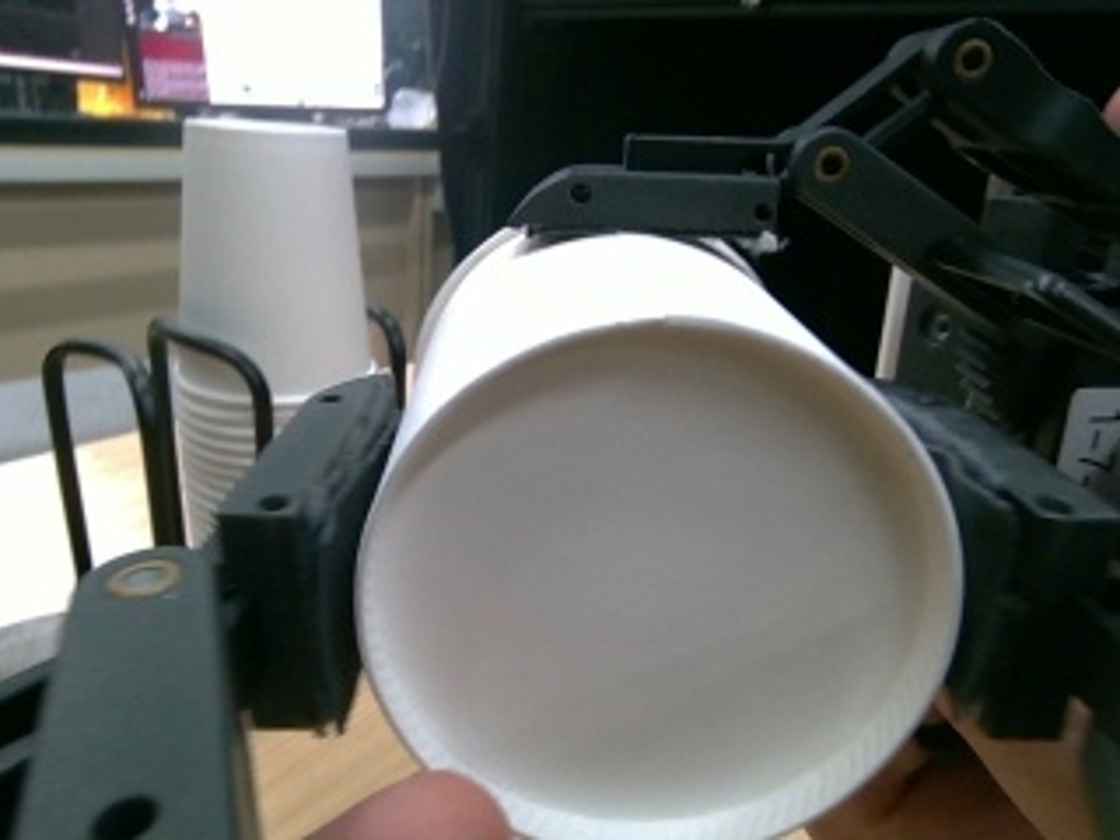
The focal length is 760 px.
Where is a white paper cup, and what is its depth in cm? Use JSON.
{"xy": [663, 579], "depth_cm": 7.5}
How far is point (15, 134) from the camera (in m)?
1.228
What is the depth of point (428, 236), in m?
1.906
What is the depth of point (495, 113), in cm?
138.5
